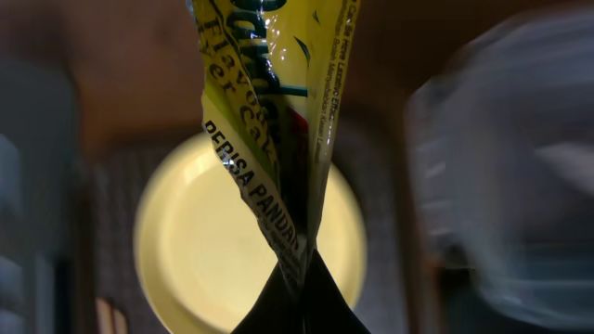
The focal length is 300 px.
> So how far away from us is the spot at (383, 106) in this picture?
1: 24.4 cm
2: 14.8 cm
1
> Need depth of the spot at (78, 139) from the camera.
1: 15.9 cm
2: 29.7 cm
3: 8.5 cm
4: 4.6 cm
2
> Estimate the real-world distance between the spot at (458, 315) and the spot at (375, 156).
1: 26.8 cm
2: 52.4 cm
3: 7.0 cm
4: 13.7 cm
4
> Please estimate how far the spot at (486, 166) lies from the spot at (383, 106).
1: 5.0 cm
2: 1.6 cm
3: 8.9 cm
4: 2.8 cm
3
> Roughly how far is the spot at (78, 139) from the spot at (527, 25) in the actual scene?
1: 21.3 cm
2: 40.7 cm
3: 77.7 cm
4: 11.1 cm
2
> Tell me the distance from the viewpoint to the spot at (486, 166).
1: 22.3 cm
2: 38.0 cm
1
